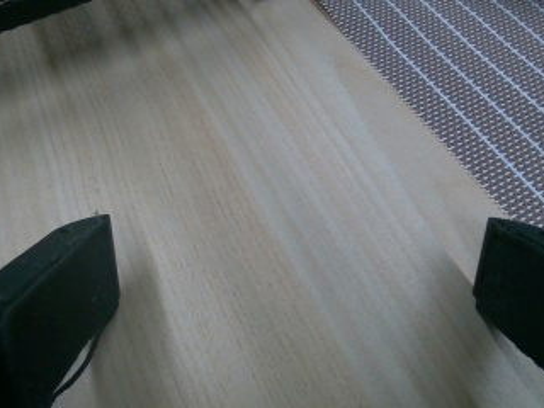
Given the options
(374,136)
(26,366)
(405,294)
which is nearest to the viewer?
(26,366)

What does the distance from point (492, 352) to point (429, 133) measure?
0.215 ft

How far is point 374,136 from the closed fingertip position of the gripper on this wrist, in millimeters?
39

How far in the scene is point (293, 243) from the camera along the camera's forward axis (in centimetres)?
10.3

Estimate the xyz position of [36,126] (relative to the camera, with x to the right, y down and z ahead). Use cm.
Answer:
(-7.8, -2.6, 11.9)

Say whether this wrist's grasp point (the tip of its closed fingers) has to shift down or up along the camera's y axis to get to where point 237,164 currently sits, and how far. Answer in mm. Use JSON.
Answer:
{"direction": "up", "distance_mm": 19}

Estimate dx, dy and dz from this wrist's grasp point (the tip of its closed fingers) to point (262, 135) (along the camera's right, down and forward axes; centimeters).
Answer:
(-0.9, -2.8, 0.6)

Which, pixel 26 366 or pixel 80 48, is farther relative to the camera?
pixel 80 48

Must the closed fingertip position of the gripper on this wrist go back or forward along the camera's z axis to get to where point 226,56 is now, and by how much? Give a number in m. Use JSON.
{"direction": "forward", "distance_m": 0.021}

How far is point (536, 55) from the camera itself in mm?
136

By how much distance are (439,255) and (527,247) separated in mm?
34

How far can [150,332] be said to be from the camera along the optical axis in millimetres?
92

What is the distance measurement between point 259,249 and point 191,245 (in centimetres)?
1.9

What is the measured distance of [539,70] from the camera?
0.435 ft

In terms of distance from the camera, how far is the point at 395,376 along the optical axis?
3.49 inches

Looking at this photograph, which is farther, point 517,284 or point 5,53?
point 5,53

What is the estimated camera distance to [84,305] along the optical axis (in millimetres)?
68

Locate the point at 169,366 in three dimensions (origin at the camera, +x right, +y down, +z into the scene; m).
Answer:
(-0.025, 0.039, 0.089)

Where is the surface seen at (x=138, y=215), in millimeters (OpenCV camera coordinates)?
(-39, 3, 106)

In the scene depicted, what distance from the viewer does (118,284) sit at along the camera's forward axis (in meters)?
0.090

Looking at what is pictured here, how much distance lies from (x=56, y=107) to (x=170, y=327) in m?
0.085

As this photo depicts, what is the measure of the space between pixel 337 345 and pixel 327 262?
0.070ft

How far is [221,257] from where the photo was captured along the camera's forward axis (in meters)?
0.101

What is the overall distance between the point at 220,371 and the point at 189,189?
0.167ft

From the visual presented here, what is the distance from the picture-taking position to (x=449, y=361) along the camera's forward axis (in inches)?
3.56

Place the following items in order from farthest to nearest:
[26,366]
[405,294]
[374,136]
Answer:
1. [374,136]
2. [405,294]
3. [26,366]

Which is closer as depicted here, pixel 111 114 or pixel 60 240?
pixel 60 240
